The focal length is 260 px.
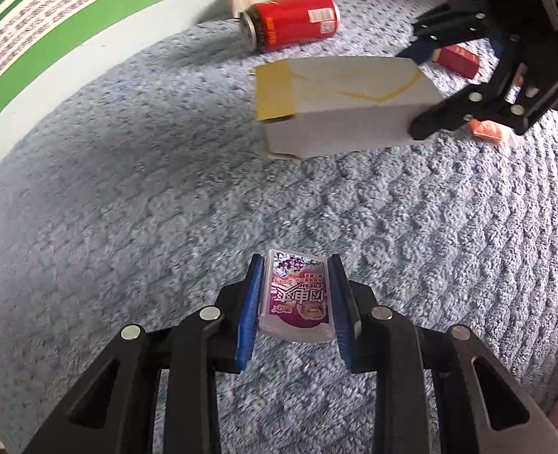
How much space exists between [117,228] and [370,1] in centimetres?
61.4

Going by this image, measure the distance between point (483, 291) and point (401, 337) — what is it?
19.7cm

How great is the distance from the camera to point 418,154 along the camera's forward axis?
24.4cm

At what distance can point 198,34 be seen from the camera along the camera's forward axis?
14.11 inches

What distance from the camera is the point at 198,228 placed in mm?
224

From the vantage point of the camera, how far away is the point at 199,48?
0.34 m

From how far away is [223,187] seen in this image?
240mm

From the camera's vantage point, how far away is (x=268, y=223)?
0.22m

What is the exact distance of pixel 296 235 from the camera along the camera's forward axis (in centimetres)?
21.8

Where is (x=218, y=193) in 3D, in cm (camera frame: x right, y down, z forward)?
(-5.6, -3.0, 23.7)

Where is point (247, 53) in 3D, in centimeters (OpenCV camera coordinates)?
(-5.1, -25.6, 32.9)

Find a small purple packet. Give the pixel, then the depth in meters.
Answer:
(297, 300), 0.109 meters

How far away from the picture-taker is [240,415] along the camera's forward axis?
0.534 ft

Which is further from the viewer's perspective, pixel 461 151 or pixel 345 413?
pixel 461 151

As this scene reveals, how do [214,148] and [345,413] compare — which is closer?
[345,413]

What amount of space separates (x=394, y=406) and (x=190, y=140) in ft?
0.93

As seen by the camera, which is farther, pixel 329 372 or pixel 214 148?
pixel 214 148

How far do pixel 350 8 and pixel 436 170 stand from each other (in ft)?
1.29
